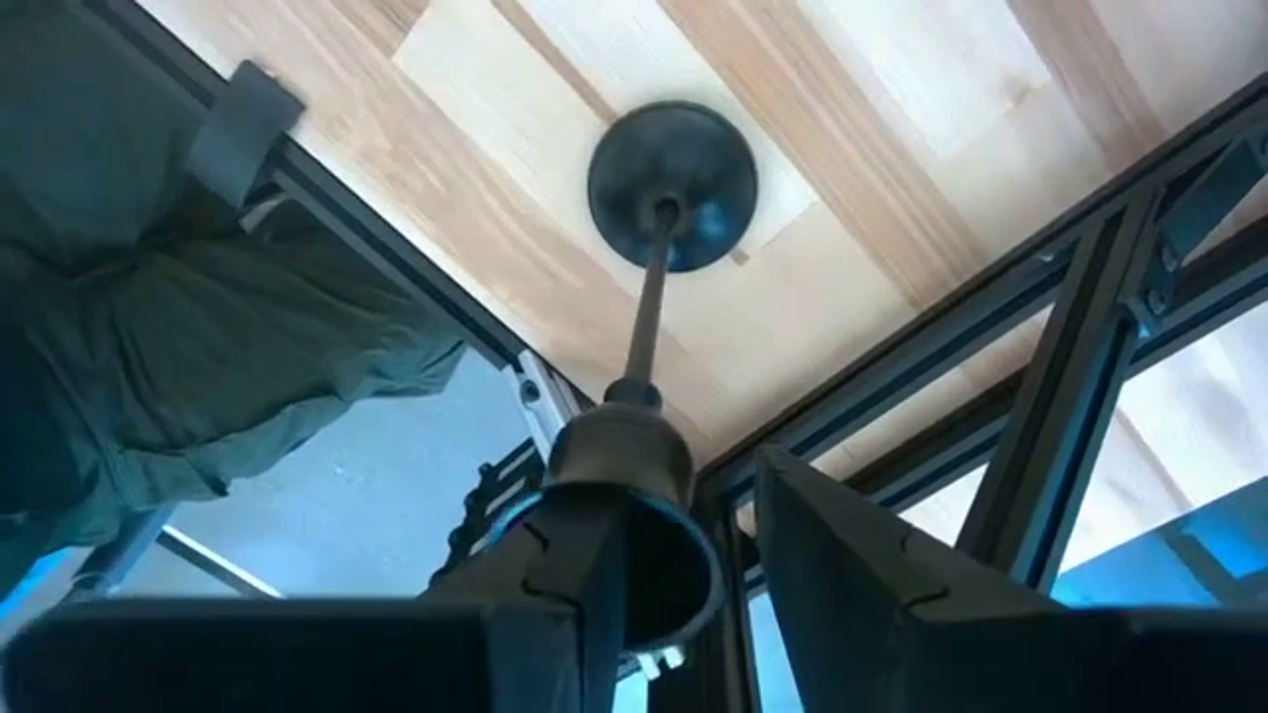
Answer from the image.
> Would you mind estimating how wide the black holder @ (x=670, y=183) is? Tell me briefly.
Somewhere near 6.6 cm.
